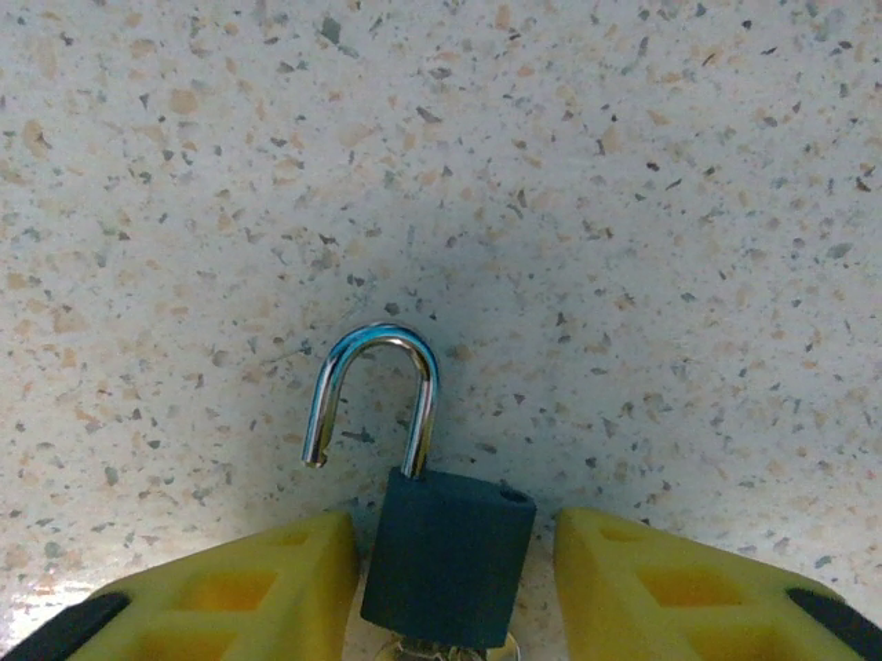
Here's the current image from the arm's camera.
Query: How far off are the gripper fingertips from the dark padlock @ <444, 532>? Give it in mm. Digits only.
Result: 11
